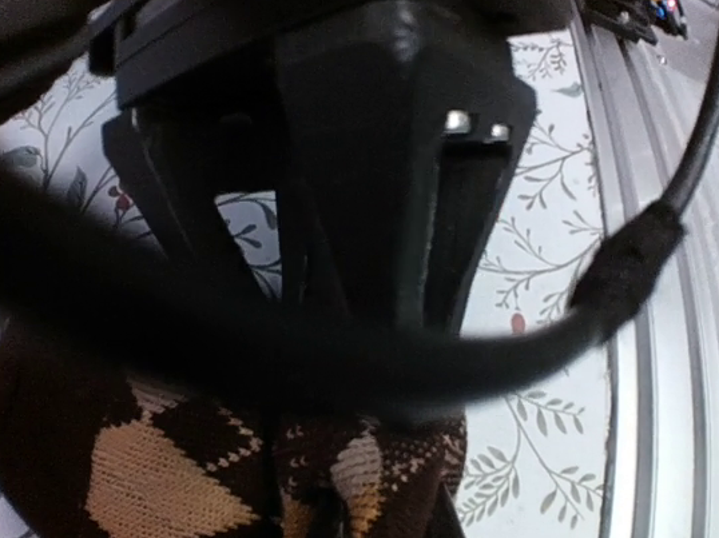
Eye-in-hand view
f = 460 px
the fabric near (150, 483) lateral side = left
